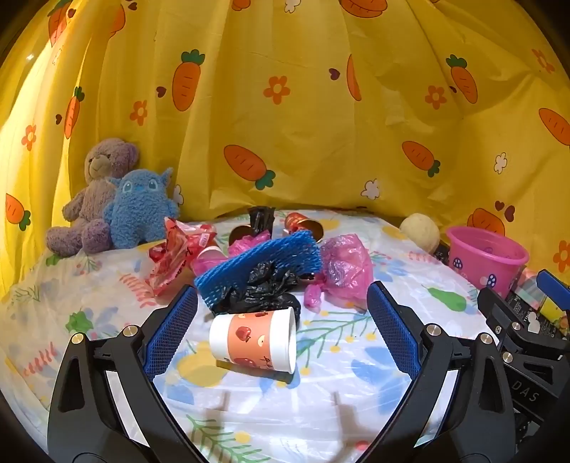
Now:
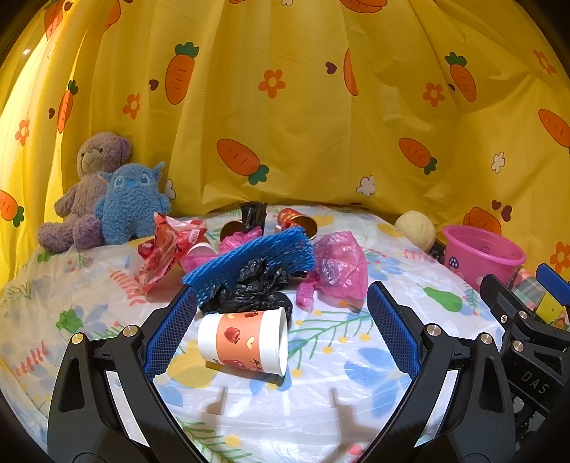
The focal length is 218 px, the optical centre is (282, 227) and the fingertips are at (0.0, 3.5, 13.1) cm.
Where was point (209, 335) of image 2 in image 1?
[221, 334]
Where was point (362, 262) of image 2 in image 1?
[367, 264]
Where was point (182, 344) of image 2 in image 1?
[192, 344]
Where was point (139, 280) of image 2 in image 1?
[150, 283]
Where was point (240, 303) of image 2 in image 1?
[250, 304]
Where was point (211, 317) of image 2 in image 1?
[222, 317]
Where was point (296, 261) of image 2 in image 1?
[304, 264]
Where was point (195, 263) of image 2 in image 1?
[205, 266]
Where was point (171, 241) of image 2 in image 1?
[182, 245]
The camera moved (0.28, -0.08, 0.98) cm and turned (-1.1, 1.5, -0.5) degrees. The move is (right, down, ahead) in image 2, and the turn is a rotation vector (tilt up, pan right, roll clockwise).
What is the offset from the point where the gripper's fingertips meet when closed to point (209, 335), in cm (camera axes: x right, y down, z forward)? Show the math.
In image 1: (221, 334)
Lens distortion: too large to triangulate
Depth ≈ 17.5 cm
Right of the camera ≈ -6.7 cm
Down from the camera ≈ 10.0 cm
Offset = (right, down, depth) - fingertips = (-6.7, 10.0, 17.5) - (0.0, 3.5, 13.1) = (-6.7, 6.5, 4.4) cm
Between the fingers? no
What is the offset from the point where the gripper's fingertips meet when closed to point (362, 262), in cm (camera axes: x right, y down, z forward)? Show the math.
In image 1: (367, 264)
Lens distortion: small
With the camera's turn undone = (367, 264) rotated by (1.1, -1.5, 0.5) degrees = (360, 260)
Disparity in x = 360 - 362 = -2 px, too small to triangulate
Depth ≈ 27.9 cm
Right of the camera ≈ 10.9 cm
Down from the camera ≈ 4.8 cm
Offset = (right, down, depth) - fingertips = (10.9, 4.8, 27.9) - (0.0, 3.5, 13.1) = (10.9, 1.3, 14.8) cm
Between the fingers? no
